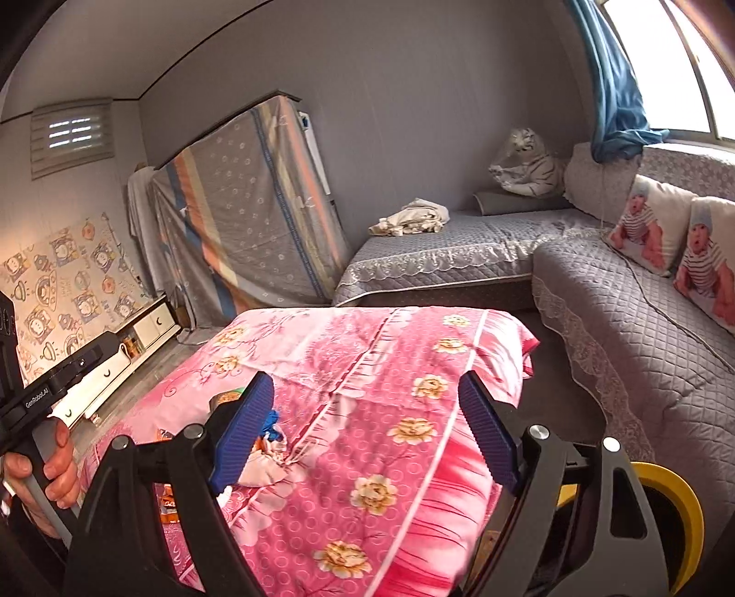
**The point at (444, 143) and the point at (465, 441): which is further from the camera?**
The point at (444, 143)

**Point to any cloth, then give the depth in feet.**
(377, 368), 1.4 feet

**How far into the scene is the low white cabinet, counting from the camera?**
6.5 feet

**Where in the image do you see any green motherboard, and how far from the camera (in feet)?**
No green motherboard visible

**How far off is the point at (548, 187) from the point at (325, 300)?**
5.9 feet

